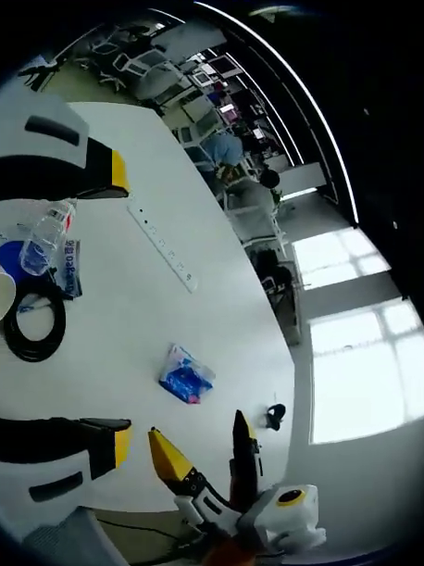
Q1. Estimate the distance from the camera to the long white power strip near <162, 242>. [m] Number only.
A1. 0.50

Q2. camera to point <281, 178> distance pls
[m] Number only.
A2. 4.73

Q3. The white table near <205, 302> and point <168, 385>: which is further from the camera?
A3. white table near <205, 302>

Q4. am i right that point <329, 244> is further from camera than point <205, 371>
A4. Yes

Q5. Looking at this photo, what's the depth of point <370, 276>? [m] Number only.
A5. 2.48

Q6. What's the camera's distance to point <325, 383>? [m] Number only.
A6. 1.83

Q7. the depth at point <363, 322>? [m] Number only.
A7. 2.10

